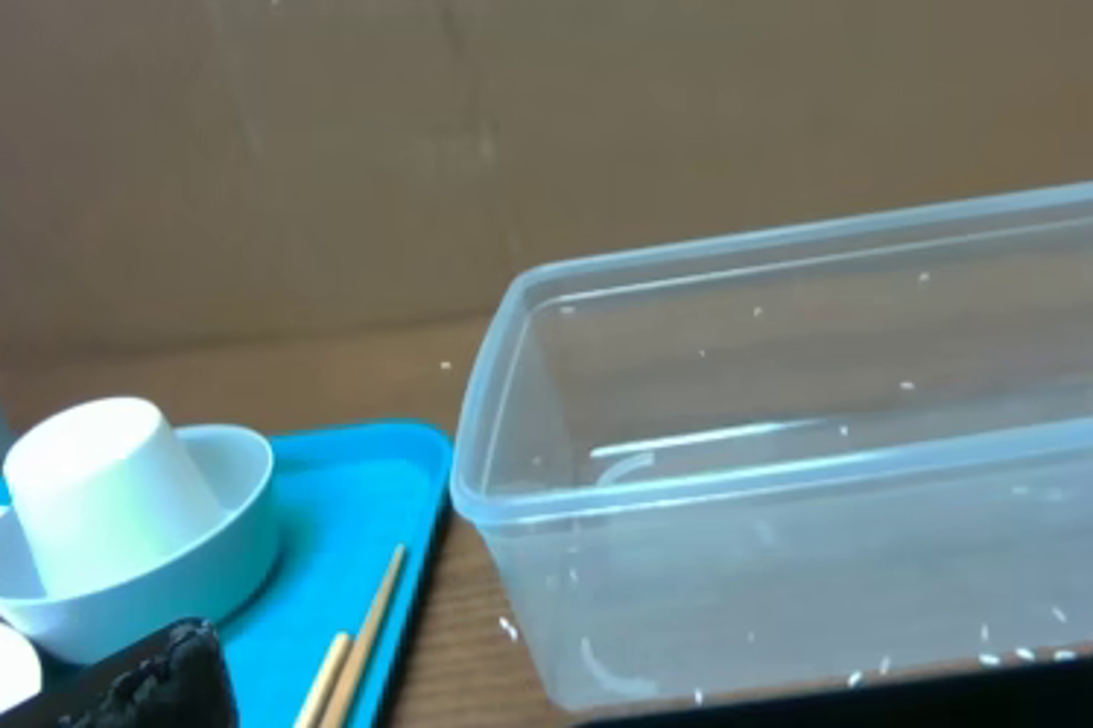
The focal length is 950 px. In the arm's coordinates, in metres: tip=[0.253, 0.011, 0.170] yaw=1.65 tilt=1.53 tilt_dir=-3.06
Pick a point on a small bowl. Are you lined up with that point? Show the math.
Small bowl: at (86, 624)
Going straight down, the gripper lands: below the picture
Offset right in the picture ≈ -0.246 m
Offset up in the picture ≈ 0.193 m
Picture right, in the arm's axes = (cos(yaw), sin(yaw)) = (cos(1.65), sin(1.65)) = (-0.079, 0.997)
Picture up, in the arm's axes = (-sin(yaw), cos(yaw)) = (-0.997, -0.079)
Move = offset right × picture right + offset up × picture up = -0.246 × (-0.079, 0.997) + 0.193 × (-0.997, -0.079) = (-0.173, -0.261) m
New position = tip + move = (0.253, 0.011) + (-0.173, -0.261) = (0.080, -0.250) m
Length of the move = √((-0.173)² + (-0.261)²) = 0.313 m
Lined up (within 0.02 m)? 0.313 ≥ 0.02, so no
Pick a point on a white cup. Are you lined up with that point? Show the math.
White cup: at (112, 495)
Going straight down, the gripper lands: below the picture
Offset right in the picture ≈ -0.237 m
Offset up in the picture ≈ 0.221 m
Picture right, in the arm's axes = (cos(yaw), sin(yaw)) = (cos(1.65), sin(1.65)) = (-0.079, 0.997)
Picture up, in the arm's axes = (-sin(yaw), cos(yaw)) = (-0.997, -0.079)
Move = offset right × picture right + offset up × picture up = -0.237 × (-0.079, 0.997) + 0.221 × (-0.997, -0.079) = (-0.202, -0.254) m
New position = tip + move = (0.253, 0.011) + (-0.202, -0.254) = (0.051, -0.243) m
Length of the move = √((-0.202)² + (-0.254)²) = 0.325 m
Lined up (within 0.02 m)? 0.325 ≥ 0.02, so no
